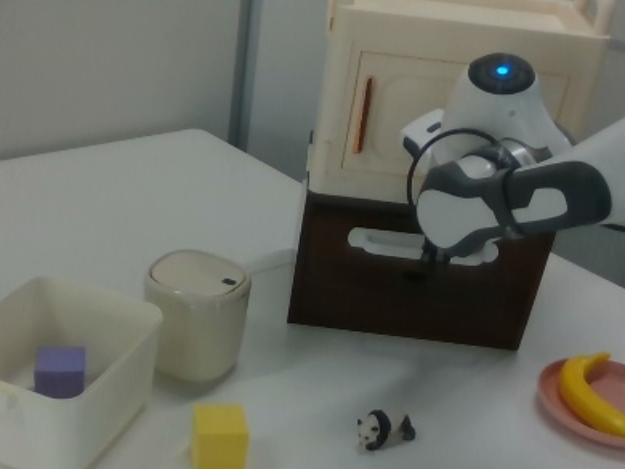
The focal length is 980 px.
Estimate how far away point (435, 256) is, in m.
1.237
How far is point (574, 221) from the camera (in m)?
0.876
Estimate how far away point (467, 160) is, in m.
1.018
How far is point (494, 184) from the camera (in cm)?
93.8
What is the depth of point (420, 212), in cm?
104.1
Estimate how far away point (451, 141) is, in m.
1.087
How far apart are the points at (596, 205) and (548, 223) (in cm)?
5.7
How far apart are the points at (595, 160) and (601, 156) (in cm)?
0.6
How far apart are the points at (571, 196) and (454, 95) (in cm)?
24.4
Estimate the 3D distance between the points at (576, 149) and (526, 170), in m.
0.053
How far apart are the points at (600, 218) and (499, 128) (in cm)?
21.7
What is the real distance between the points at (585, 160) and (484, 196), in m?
0.120
